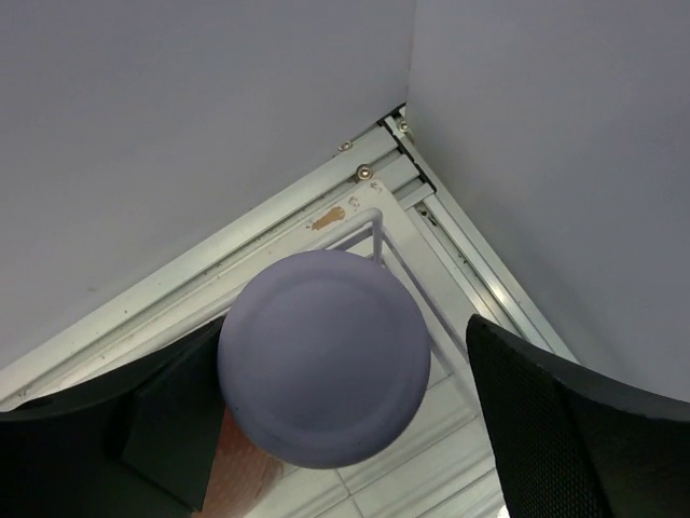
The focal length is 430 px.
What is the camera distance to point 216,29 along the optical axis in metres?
0.18

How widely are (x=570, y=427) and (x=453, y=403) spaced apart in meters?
0.21

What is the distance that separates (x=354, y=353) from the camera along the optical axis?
0.12 metres

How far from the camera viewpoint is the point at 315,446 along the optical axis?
11.3 centimetres

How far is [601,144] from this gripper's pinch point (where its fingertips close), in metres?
0.13

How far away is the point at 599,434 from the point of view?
6.8 centimetres

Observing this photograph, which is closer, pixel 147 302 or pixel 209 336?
pixel 209 336

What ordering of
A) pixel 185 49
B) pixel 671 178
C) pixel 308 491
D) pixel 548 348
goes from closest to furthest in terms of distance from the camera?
1. pixel 671 178
2. pixel 185 49
3. pixel 308 491
4. pixel 548 348

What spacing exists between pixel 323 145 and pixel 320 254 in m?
0.21

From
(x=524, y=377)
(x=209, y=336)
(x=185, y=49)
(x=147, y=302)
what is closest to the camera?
(x=524, y=377)

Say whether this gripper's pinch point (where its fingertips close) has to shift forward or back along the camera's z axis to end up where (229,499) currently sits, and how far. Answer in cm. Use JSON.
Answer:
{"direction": "forward", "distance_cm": 1.9}

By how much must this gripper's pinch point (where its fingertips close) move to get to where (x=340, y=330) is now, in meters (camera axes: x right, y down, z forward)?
(-0.002, 0.000, -0.031)

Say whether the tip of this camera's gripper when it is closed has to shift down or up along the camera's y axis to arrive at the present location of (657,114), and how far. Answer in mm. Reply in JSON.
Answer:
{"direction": "up", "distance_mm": 71}

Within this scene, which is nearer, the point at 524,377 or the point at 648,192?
the point at 524,377

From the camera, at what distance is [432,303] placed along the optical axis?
0.29m

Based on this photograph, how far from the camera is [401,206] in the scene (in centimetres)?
32.5

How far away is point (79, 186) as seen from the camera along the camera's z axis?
20.7cm

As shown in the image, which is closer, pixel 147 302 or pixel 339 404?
pixel 339 404

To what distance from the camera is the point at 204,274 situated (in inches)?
12.56

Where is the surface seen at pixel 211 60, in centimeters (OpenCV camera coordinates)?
(-6.4, -9.3, 19.0)

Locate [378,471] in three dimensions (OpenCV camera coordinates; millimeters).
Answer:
(16, 132, 271)

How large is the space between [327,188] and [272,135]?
74 millimetres

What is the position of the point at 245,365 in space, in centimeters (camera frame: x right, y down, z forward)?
(-3.0, 2.8, 11.9)

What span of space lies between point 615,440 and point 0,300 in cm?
30.7

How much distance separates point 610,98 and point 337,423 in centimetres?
15.4

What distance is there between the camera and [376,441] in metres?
0.11

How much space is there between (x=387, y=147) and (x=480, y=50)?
131 mm
